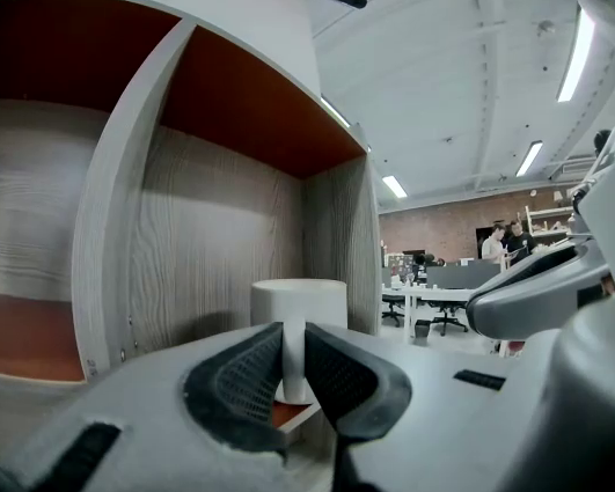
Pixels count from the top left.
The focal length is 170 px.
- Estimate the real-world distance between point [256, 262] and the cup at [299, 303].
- ~127 mm
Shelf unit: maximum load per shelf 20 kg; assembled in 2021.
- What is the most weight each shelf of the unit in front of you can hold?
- 20 kg
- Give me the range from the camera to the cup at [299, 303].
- ~123 mm
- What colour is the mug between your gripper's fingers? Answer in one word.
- White
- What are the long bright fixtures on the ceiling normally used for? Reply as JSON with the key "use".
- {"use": "lighting the room"}
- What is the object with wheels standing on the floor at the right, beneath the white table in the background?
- It is an office chair.
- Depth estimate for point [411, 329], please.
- ~2198 mm
